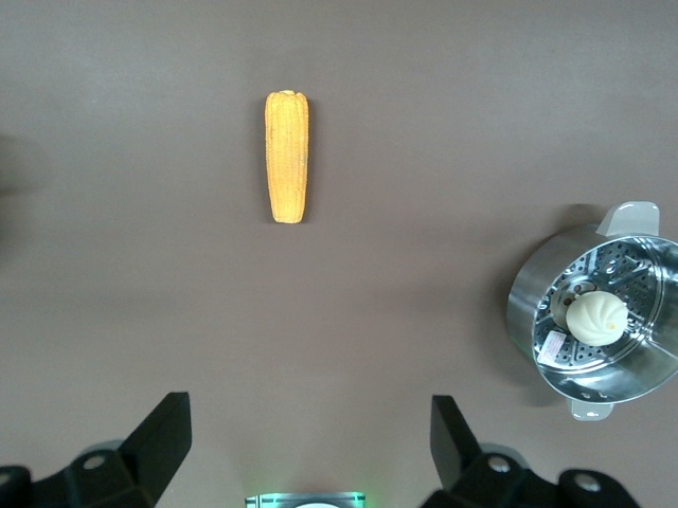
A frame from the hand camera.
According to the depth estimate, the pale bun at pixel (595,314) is 55.5 cm from the camera.
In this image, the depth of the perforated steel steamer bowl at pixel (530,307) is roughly 53.0 cm.
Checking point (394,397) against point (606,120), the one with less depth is point (606,120).
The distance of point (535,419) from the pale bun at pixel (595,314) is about 21.0 cm.
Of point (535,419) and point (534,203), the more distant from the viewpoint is point (535,419).
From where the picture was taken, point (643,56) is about 50.8 cm away.
